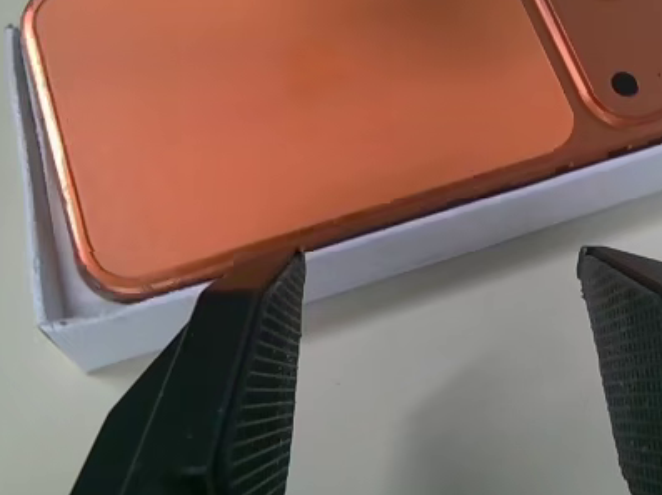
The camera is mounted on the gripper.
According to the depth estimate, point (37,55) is 15 cm from the camera.
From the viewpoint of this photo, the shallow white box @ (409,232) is 14 cm away.
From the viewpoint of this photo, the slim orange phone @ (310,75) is 15 cm away.
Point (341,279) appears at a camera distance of 15 cm.
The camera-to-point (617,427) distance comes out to 9 cm.
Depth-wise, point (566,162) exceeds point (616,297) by 6 cm.
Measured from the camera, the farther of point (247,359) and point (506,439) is point (506,439).
